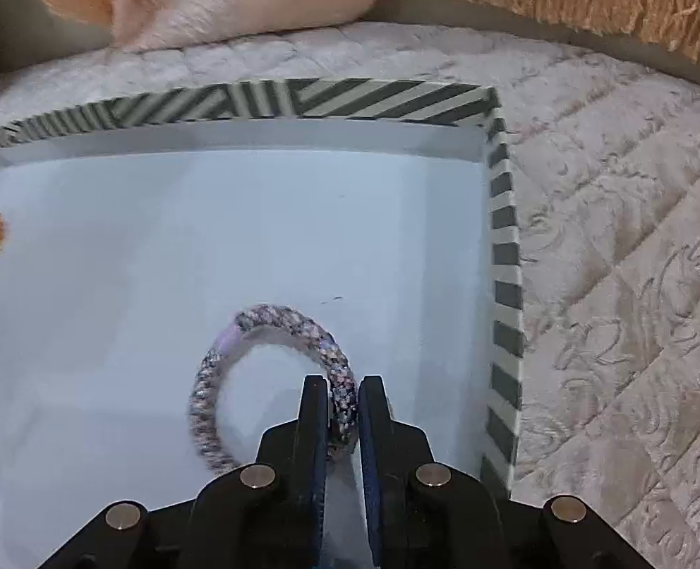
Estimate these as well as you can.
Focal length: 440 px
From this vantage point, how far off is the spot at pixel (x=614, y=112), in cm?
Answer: Approx. 18.0 cm
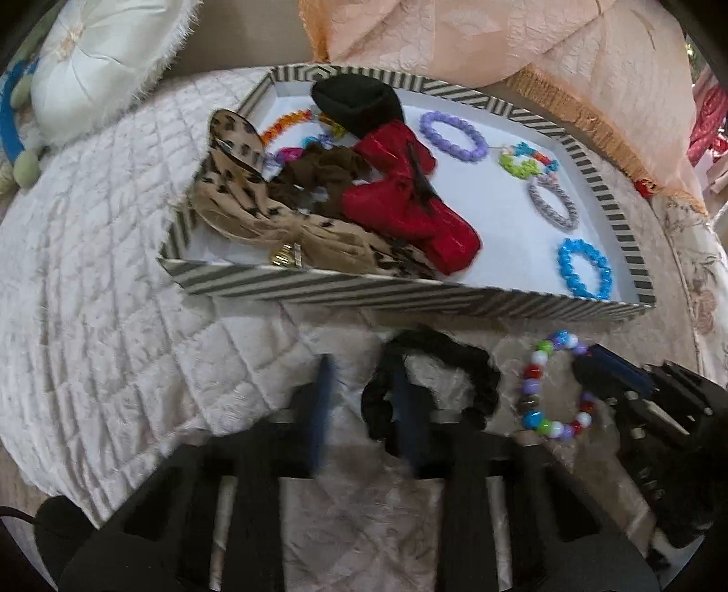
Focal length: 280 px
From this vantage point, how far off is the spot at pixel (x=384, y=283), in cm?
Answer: Approx. 10.8 cm
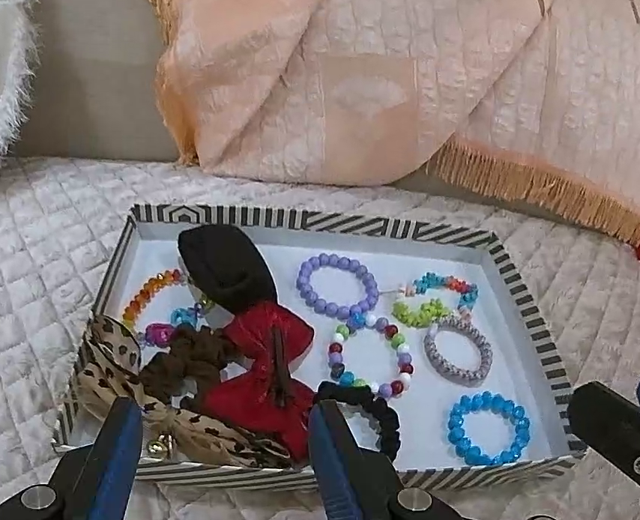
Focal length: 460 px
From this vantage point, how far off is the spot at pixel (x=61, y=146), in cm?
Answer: Approx. 52.0 cm
